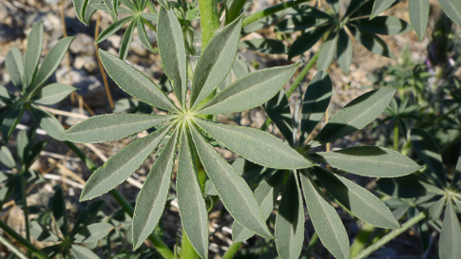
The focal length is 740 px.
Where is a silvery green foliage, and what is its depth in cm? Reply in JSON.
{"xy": [189, 134], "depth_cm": 24.9}
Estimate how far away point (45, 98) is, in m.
0.305
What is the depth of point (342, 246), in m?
0.261
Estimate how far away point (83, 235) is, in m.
0.327
